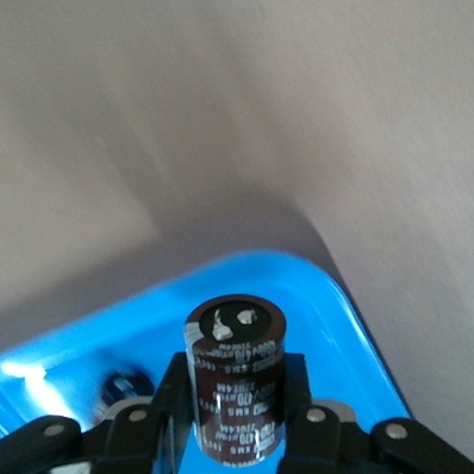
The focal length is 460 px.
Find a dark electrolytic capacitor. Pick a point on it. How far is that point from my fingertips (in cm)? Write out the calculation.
Where the fingertips would meet: at (238, 396), depth ~ 16.4 cm
Dark electrolytic capacitor: at (232, 332), depth ~ 13.1 cm
Forward = object depth - fingertip depth = 13.1 - 16.4 = -3.3 cm
Right of the fingertips ~ 0.1 cm
Down from the fingertips ~ -3.1 cm
Straight-line distance = sqrt(forward**2 + right**2 + down**2) = sqrt((-3.3)**2 + 0.1**2 + (-3.1)**2) = 4.5 cm
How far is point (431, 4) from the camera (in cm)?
16.5
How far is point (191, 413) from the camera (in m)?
0.15
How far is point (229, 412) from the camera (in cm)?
13.3
